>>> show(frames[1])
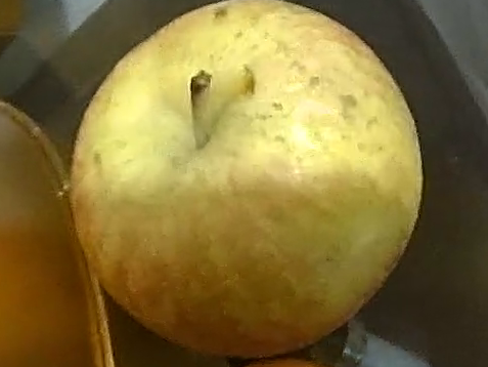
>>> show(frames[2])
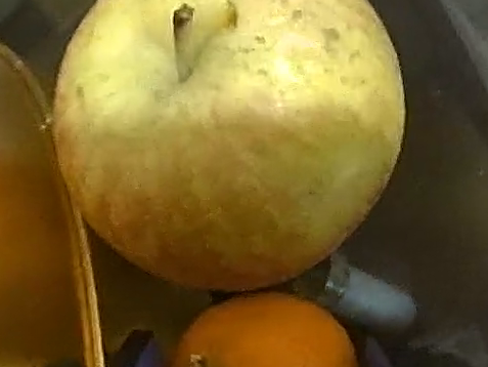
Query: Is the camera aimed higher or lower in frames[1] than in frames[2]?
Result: Higher.
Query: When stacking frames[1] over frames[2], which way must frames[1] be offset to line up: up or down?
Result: Up.
